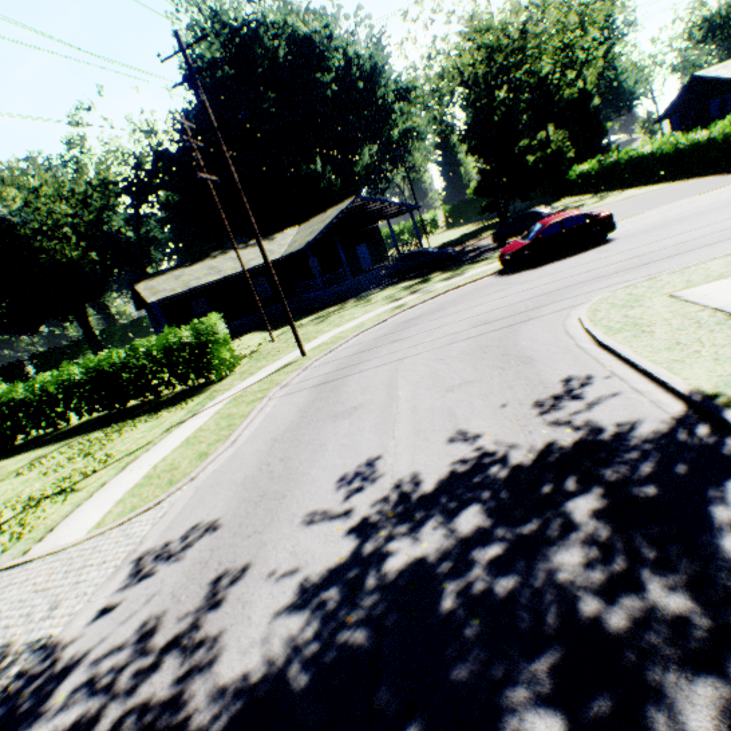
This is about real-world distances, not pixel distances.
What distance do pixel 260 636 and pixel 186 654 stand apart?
0.90m

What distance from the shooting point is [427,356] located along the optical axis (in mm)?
11944

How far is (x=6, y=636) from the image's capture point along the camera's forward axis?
20.7ft

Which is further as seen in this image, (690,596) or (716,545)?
(716,545)

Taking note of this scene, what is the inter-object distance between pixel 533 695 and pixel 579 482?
2.63m

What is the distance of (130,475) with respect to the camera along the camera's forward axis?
426 inches

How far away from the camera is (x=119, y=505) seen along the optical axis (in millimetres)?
9283

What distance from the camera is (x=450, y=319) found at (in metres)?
15.0

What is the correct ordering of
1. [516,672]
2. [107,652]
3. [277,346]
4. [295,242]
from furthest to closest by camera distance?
1. [295,242]
2. [277,346]
3. [107,652]
4. [516,672]

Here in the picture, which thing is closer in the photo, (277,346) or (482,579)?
(482,579)

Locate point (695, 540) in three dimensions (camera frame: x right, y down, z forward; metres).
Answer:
(3.10, 1.63, 4.14)

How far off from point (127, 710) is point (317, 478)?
12.6ft

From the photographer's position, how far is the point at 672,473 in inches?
197

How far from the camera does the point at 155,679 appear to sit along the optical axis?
4.71 meters

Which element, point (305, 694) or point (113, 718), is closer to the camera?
point (305, 694)

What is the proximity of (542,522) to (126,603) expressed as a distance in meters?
5.71

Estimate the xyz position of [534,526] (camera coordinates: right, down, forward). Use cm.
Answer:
(191, 181, 494)

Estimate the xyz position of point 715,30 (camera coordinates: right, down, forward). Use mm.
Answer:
(63606, -61061, 76380)

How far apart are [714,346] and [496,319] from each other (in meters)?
6.36

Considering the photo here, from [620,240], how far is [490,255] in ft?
32.2

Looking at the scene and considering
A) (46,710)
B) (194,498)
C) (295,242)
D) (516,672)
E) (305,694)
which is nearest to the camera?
(516,672)

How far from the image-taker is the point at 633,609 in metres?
3.73

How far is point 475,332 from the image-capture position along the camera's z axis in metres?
12.5
